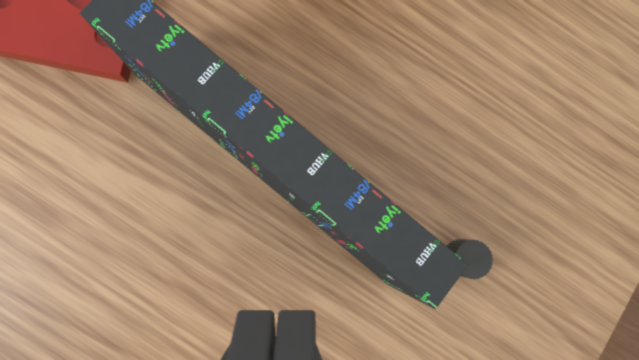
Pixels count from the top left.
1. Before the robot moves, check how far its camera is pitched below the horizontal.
82 degrees
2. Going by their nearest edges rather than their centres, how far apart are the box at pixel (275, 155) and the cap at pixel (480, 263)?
24mm
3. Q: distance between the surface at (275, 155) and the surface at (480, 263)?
178mm
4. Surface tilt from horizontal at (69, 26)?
0 degrees
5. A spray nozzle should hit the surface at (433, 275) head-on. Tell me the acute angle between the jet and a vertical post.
0 degrees
